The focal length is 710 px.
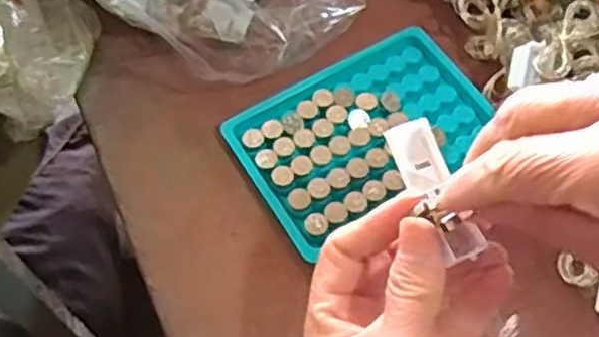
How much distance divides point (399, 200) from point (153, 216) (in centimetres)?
15.1

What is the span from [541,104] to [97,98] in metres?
0.27

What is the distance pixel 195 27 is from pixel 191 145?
0.07 metres

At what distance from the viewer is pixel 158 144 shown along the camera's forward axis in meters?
0.39

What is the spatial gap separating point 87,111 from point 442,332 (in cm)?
23.1

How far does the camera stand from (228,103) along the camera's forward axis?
15.62 inches

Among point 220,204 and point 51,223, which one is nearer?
point 220,204

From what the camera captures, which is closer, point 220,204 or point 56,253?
point 220,204

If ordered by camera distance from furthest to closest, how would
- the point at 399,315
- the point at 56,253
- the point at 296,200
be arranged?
the point at 56,253 > the point at 296,200 > the point at 399,315

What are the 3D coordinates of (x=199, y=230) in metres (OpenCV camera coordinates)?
(-0.051, 0.032, 0.358)

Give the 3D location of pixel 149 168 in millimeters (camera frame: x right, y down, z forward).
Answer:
(-81, 0, 381)

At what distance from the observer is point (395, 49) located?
0.41 m

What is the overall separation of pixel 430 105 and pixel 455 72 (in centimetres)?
2.4

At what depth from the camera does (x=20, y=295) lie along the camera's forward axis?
0.59m

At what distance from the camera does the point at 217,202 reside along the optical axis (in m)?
0.37

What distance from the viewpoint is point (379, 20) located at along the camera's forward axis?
0.43 meters

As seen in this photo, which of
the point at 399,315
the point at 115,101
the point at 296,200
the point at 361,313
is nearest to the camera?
the point at 399,315

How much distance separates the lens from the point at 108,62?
41.3cm

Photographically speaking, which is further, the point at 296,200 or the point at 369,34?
the point at 369,34

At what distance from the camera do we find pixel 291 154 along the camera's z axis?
369 mm

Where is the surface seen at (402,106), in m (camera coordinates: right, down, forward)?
(0.056, -0.034, 0.385)

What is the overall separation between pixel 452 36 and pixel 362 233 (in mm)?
189

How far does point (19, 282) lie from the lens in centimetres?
58.4
